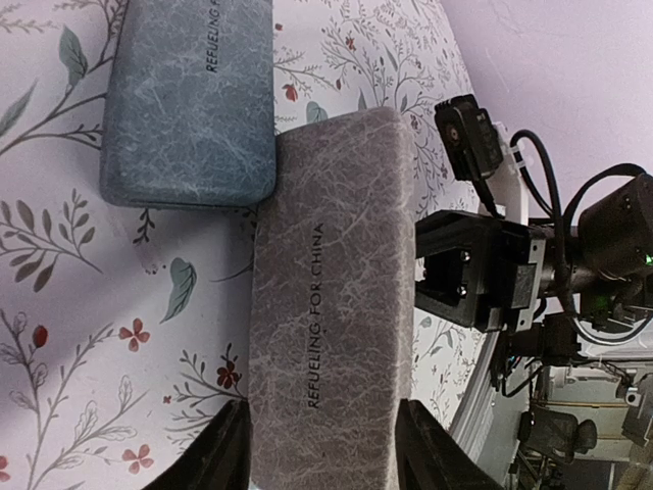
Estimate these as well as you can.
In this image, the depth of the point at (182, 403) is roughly 132 millimetres.
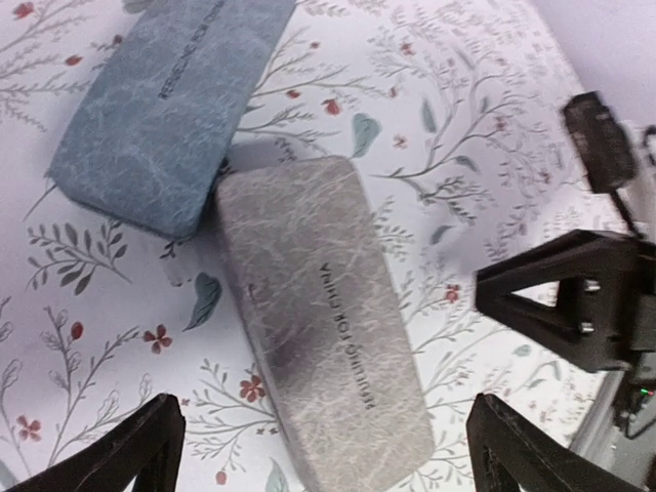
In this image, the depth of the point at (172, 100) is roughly 124 millimetres.
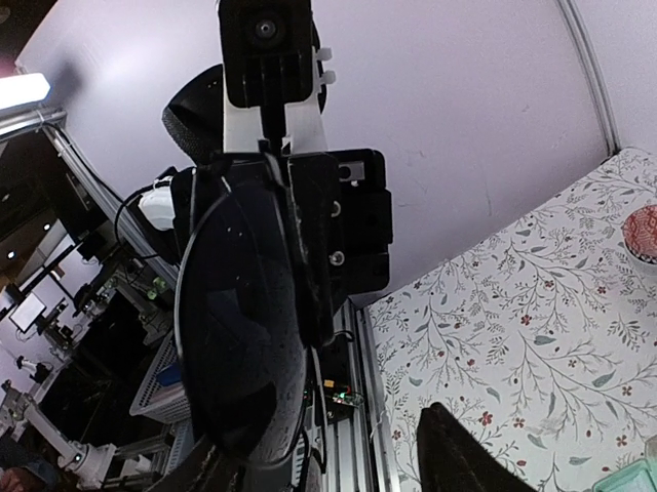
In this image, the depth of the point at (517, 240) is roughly 595 millimetres.
